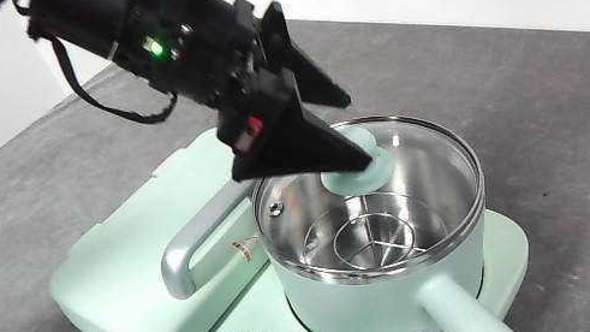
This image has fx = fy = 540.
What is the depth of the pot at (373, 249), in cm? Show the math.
Actual span ≈ 13.8 cm
Edges: (295, 311), (482, 245)
Span in pixels = √((482 − 295)² + (311 − 245)²) = 198 px
Distance from the camera = focal length × actual span ÷ span in pixels = 540 × 13.8 ÷ 198 = 37.6 cm
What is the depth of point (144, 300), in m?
0.441
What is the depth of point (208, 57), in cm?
28.9
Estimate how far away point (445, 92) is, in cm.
66.5
